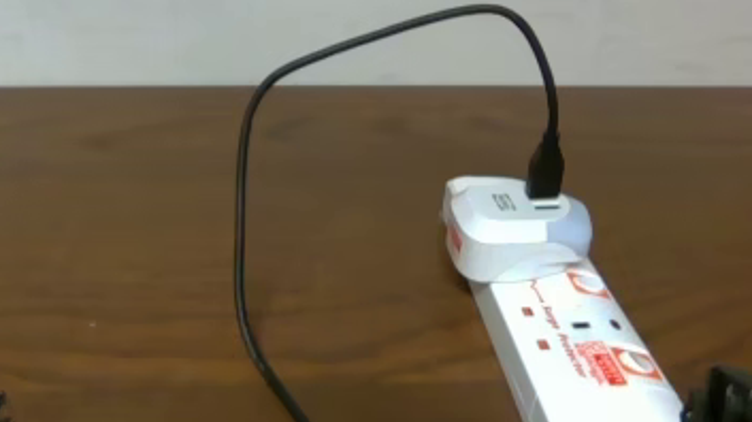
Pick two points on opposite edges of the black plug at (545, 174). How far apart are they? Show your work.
Physical size ≈ 3.2 cm
Edges: (545, 135), (545, 197)
Size in the image = 197 - 135 = 62 px
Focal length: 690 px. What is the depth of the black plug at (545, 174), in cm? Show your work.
Distance = focal length · physical size / size in the image = 690 · 3.2 / 62 = 35.6 cm
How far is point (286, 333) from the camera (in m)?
0.345
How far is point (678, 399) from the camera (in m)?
0.287
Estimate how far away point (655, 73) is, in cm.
63.6
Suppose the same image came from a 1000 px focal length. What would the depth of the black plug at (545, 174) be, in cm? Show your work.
Distance = focal length · physical size / size in the image = 1000 · 3.2 / 62 = 51.6 cm
